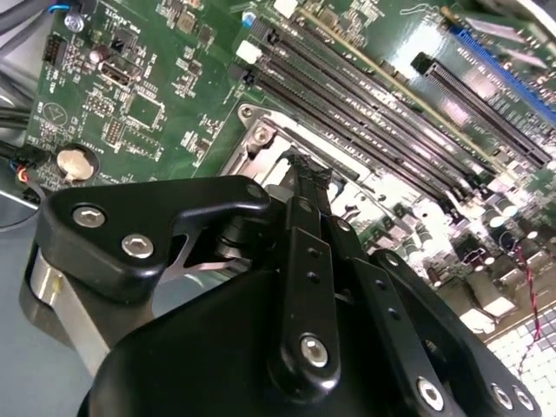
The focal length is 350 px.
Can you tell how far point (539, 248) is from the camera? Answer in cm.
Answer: 21cm.
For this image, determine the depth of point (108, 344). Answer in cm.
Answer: 6cm.
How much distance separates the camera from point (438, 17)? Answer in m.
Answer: 0.15m.
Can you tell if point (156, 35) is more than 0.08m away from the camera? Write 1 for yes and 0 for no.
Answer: 1
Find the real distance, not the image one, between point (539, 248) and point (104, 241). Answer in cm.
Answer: 24cm.
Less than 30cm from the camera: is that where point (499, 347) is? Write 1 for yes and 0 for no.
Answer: 1
